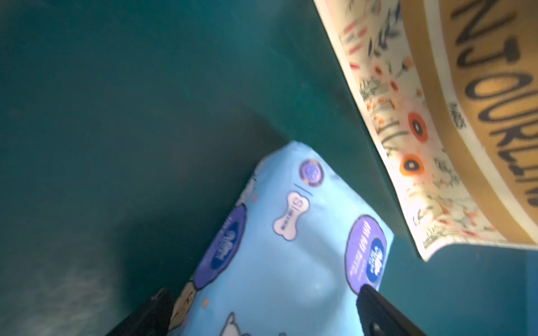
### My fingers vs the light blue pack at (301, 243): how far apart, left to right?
17 mm right

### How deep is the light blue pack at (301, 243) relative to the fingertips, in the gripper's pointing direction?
6 mm

